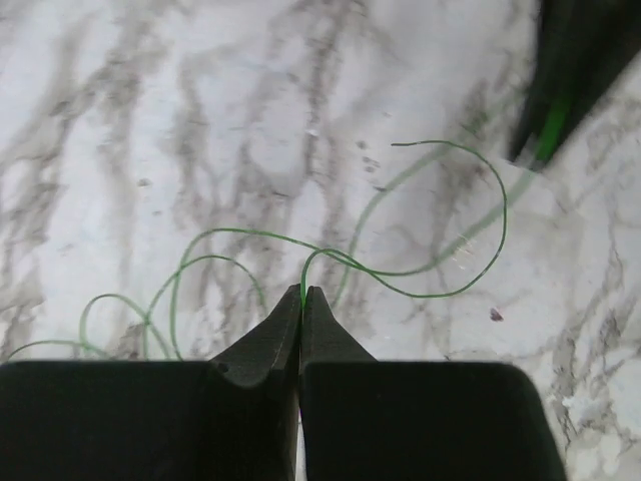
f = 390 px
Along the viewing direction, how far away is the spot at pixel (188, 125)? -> 0.297m
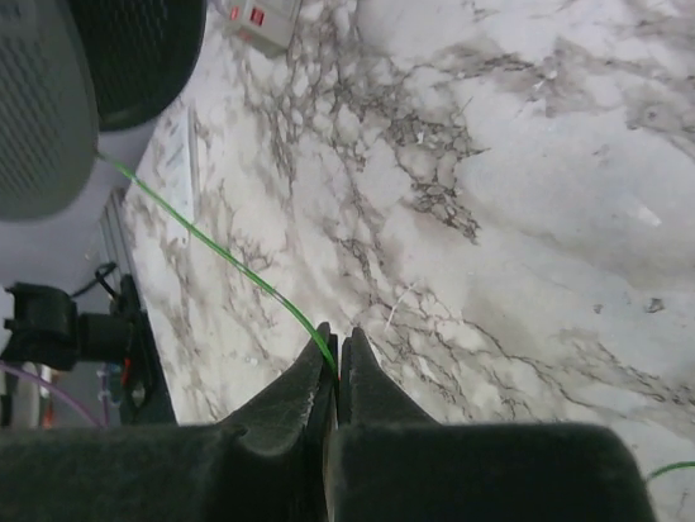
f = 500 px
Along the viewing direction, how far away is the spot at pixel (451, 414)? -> 0.289m
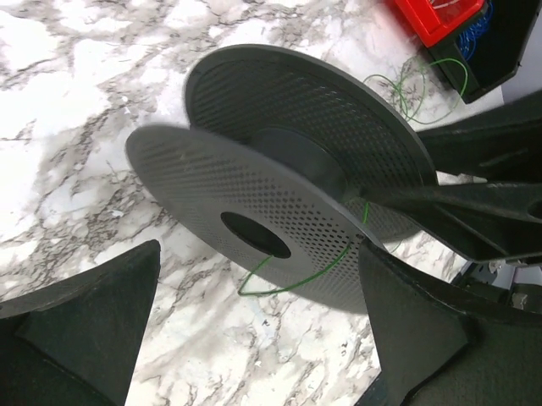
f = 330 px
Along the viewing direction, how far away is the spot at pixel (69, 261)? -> 0.264m
